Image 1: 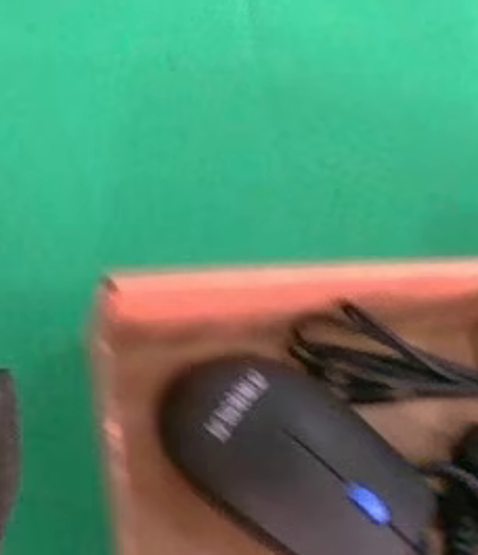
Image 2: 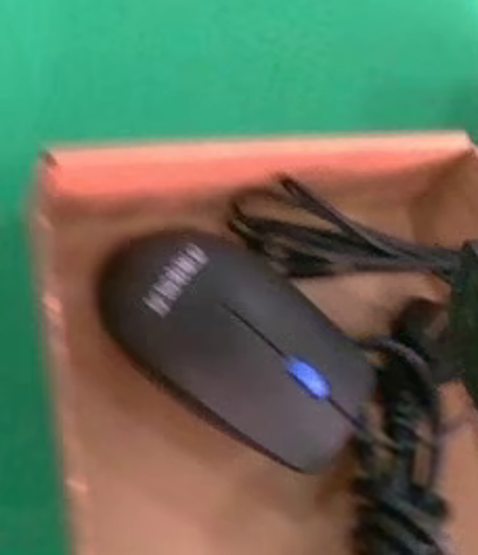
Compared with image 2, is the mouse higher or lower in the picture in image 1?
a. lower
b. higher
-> a.
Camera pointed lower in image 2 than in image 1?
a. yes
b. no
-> a.
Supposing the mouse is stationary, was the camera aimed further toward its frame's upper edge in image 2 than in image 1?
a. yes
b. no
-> b.
